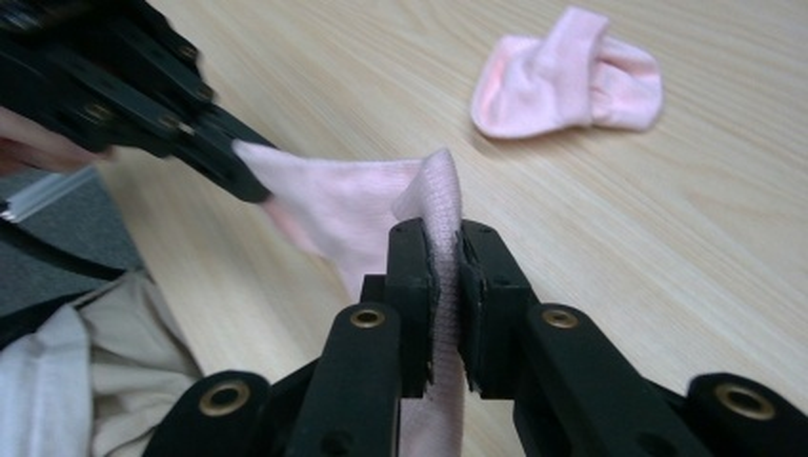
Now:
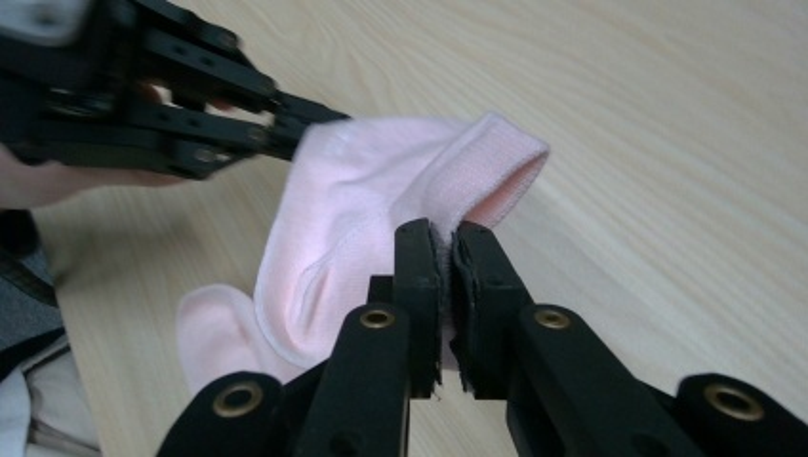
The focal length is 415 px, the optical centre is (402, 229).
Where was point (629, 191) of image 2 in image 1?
[679, 69]
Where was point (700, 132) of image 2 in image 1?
[737, 17]
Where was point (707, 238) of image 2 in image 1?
[761, 99]
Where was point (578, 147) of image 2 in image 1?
[624, 39]
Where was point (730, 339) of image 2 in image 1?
[801, 176]
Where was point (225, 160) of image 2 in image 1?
moved
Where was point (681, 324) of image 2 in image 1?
[751, 168]
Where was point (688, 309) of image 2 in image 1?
[755, 155]
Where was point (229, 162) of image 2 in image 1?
moved
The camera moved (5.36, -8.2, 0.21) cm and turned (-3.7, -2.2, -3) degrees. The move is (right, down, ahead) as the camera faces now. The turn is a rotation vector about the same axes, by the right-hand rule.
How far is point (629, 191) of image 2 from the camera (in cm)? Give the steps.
Same point in image 1: (679, 69)
Lens distortion: small
Corrected for the turn = (679, 69) rotated by (3.7, 2.2, 3) degrees = (720, 49)
Disparity in y = 49 − 191 = -142 px
Pixels from centre = 49 − 229 = -180 px
Depth = (focal length × move down − pixels from centre × move ahead) / disparity = (415 × (-8.2) − (-180) × 0.21) / (-142) = (-3403 − (-37.8)) / (-142) = -3365.2 / (-142) = 23.7 cm
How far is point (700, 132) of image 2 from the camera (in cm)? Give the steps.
Same point in image 1: (737, 17)
Lens distortion: small
Corrected for the turn = (737, 17) rotated by (3.7, 2.2, 3) degrees = (789, -6)
Disparity in y = -6 − 132 = -138 px
Pixels from centre = -6 − 229 = -235 px
Depth = (focal length × move down − pixels from centre × move ahead) / disparity = (415 × (-8.2) − (-235) × 0.21) / (-138) = (-3403 − (-49.35)) / (-138) = -3353.65 / (-138) = 24.3 cm
